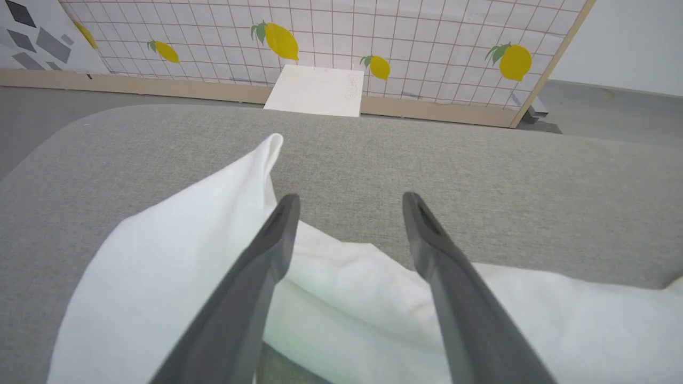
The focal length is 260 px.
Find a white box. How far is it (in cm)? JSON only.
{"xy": [315, 91], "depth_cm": 64.1}
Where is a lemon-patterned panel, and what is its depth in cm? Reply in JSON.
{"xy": [373, 32], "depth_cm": 61.8}
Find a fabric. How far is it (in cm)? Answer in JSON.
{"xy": [159, 277], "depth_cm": 13.9}
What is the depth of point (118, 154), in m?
0.213
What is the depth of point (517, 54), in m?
0.617
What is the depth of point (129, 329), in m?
0.125
